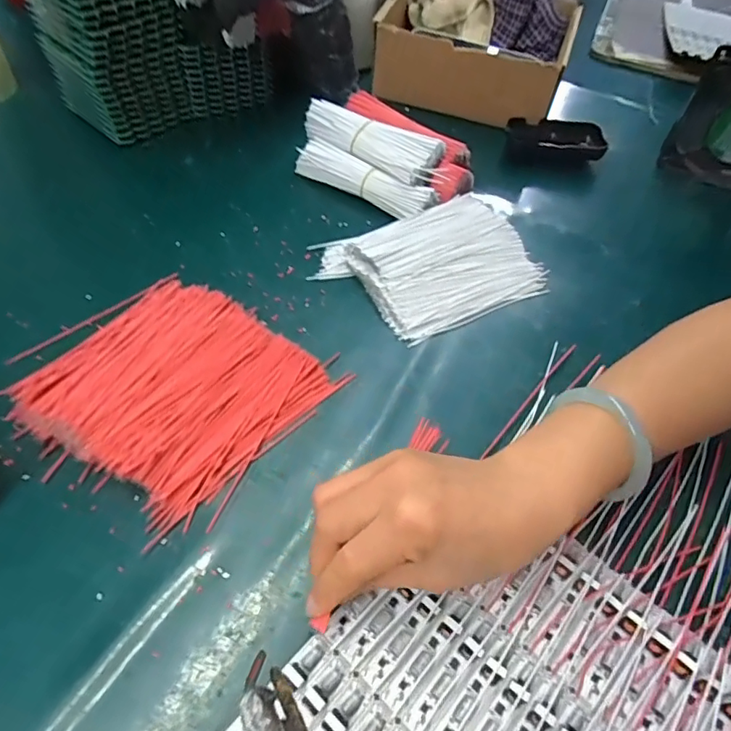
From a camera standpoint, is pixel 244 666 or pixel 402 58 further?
pixel 402 58

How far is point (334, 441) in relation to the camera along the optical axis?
1.212ft

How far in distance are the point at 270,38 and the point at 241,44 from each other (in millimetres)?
42

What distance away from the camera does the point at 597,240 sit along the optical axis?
52.1cm

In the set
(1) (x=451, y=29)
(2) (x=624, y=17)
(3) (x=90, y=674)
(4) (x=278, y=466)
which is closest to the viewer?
(3) (x=90, y=674)

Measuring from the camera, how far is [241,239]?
491 millimetres

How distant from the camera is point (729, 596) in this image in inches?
12.33

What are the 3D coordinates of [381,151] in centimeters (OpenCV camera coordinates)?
(1.6, -21.4, 52.4)

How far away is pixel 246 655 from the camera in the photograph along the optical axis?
0.928 feet

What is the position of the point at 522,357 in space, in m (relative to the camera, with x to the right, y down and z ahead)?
(0.127, -0.006, 0.425)

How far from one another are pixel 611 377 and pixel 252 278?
29.8 centimetres

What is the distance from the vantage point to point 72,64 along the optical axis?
0.520 meters

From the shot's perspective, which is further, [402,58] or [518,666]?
[402,58]

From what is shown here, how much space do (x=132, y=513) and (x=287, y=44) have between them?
536 millimetres

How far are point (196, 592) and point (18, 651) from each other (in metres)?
0.091

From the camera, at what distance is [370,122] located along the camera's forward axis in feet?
1.784

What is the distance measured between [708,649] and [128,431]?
1.207ft

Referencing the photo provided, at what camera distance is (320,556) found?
0.269 meters

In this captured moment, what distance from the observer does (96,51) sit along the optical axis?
0.494 meters

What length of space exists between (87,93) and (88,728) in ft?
1.827

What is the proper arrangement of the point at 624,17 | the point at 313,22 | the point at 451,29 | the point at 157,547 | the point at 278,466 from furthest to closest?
the point at 624,17, the point at 451,29, the point at 313,22, the point at 278,466, the point at 157,547

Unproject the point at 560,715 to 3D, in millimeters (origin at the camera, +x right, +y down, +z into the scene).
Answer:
(103, 185, 277)

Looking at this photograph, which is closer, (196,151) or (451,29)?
(196,151)
